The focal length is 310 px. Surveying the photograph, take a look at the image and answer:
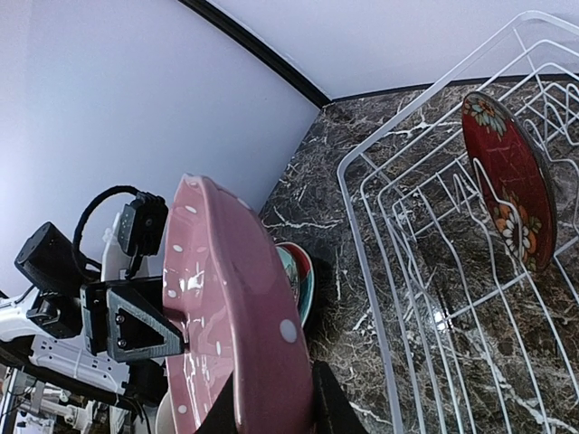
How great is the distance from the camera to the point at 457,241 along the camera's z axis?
0.308 metres

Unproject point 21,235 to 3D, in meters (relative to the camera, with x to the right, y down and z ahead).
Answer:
(-0.589, 0.040, 0.531)

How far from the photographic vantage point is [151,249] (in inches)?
10.40

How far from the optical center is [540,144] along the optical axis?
26.1cm

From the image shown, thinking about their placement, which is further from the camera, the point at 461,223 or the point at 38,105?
the point at 38,105

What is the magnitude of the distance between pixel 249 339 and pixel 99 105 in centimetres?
69.3

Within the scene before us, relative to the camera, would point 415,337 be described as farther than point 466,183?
No

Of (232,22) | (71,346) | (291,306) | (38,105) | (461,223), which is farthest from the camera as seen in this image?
(232,22)

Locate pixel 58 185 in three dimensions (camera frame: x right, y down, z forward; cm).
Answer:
(-49.0, -7.0, 55.8)

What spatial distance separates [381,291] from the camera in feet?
1.184

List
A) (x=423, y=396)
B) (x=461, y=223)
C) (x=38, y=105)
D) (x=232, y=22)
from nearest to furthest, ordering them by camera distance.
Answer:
(x=423, y=396)
(x=461, y=223)
(x=38, y=105)
(x=232, y=22)

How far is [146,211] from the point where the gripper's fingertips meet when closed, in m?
0.198

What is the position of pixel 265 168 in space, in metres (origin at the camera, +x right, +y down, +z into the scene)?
(-0.039, -0.123, 0.770)

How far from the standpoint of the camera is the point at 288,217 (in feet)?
2.040

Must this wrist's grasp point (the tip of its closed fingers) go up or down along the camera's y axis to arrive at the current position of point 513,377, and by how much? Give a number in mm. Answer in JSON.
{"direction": "down", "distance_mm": 87}

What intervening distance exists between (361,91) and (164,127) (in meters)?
0.460

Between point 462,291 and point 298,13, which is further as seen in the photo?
point 298,13

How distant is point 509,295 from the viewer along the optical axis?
0.233 meters

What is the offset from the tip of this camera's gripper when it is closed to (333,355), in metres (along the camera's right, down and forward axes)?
(0.066, 0.125, 0.273)

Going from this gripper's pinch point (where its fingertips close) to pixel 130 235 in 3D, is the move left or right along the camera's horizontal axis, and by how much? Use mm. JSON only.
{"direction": "left", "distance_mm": 128}

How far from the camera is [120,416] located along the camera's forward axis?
0.801m

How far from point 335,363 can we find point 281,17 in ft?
2.060

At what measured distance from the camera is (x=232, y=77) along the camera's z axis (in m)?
0.691

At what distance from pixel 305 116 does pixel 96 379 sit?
0.776m

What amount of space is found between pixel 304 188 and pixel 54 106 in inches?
22.91

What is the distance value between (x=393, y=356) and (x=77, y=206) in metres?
0.665

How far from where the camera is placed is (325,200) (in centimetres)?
55.2
